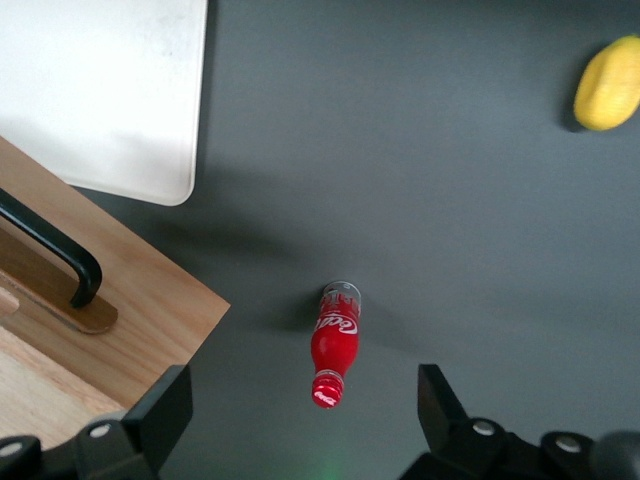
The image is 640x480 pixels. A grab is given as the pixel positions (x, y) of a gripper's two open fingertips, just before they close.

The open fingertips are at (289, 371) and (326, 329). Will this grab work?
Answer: No

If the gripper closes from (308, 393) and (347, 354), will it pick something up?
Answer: Yes

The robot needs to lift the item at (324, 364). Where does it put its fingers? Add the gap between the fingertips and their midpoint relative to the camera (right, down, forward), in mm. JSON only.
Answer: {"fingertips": [[300, 365], [357, 384]], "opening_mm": 59, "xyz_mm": [4, 132, 375]}

